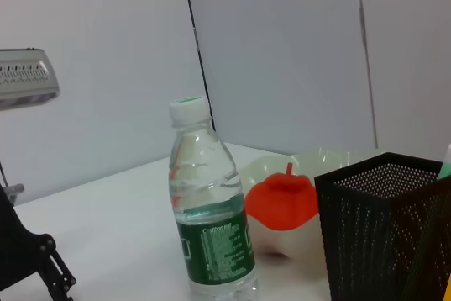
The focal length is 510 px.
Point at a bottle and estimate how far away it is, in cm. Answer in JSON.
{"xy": [205, 186], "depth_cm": 39.8}
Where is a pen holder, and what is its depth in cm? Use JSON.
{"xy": [385, 206], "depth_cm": 31.2}
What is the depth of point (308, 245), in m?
0.445
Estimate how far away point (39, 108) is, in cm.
87.0
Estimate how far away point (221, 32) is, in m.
0.892
